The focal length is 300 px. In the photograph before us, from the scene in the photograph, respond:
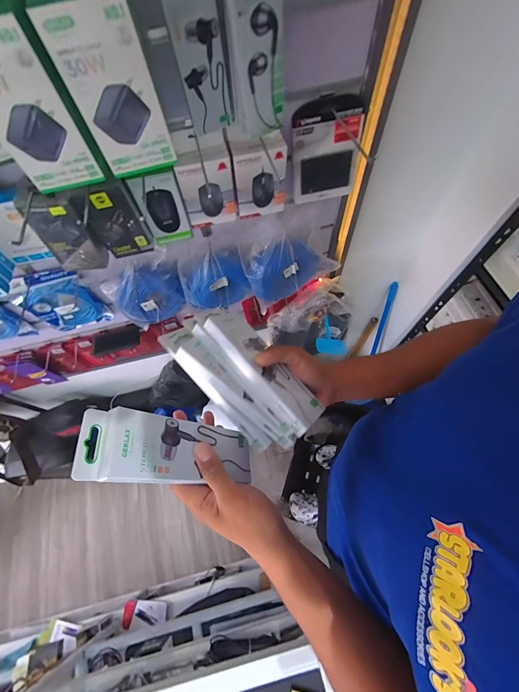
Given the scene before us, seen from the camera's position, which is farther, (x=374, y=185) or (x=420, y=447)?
(x=374, y=185)

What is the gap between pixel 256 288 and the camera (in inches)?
30.79

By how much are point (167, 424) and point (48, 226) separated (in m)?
0.421

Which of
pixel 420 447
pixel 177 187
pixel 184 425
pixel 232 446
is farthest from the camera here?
pixel 177 187

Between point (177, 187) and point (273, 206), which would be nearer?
point (177, 187)

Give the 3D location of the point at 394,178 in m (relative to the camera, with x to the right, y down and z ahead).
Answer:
(0.354, -0.436, 0.778)

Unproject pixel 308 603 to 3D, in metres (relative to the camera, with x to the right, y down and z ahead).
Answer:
(0.049, 0.257, 0.296)

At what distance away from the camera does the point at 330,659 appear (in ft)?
0.919

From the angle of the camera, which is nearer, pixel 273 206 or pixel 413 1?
pixel 413 1

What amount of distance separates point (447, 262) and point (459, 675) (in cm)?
118.7

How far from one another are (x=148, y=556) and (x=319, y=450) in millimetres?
1111

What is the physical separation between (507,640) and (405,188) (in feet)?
3.005

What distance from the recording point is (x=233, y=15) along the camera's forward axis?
1.057 feet

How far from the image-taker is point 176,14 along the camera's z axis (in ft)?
1.071

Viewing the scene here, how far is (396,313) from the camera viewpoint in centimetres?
133.4

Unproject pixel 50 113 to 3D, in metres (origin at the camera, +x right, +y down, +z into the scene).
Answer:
(-0.235, -0.262, 0.335)

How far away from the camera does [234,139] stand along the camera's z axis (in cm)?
49.8

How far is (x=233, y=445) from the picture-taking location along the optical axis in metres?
0.365

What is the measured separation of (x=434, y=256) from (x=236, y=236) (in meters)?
0.779

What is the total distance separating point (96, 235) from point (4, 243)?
17.0 centimetres

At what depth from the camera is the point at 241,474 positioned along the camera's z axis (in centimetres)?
36.1

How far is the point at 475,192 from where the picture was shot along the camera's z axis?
30.91 inches

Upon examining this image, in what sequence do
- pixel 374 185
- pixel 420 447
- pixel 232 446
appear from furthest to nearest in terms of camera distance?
1. pixel 374 185
2. pixel 232 446
3. pixel 420 447
